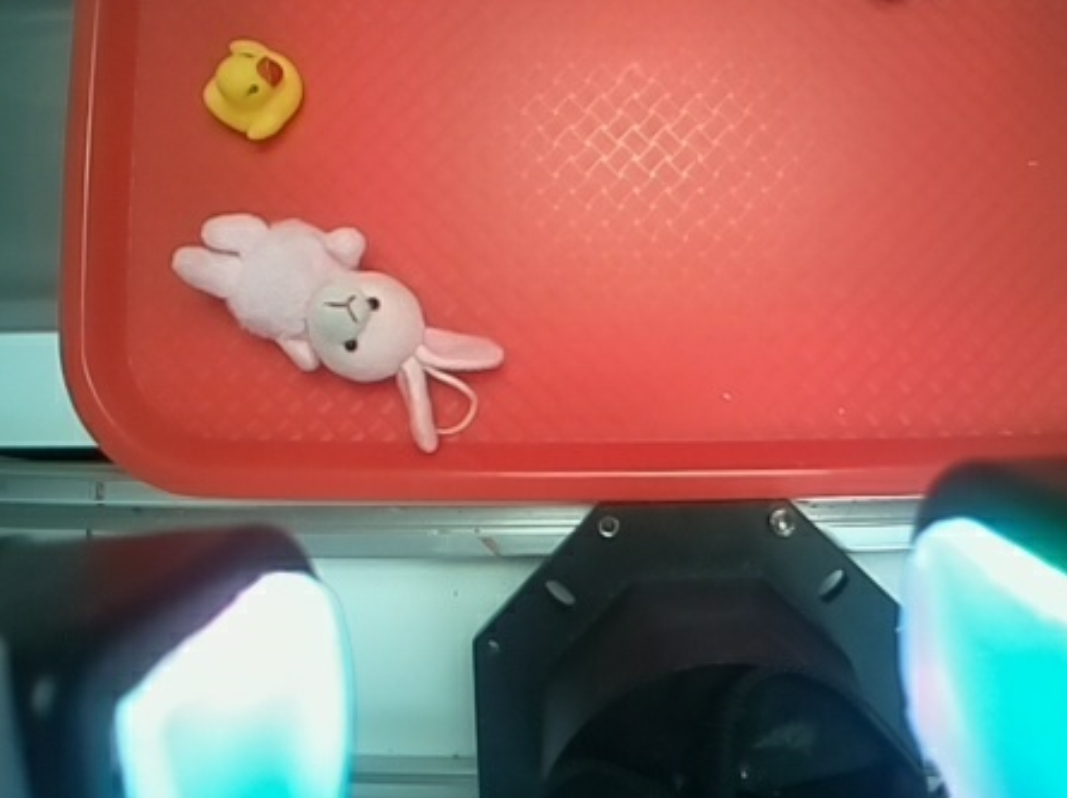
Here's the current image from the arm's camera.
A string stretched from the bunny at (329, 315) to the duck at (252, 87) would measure 8.7 cm.
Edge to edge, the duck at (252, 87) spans 2.9 cm.
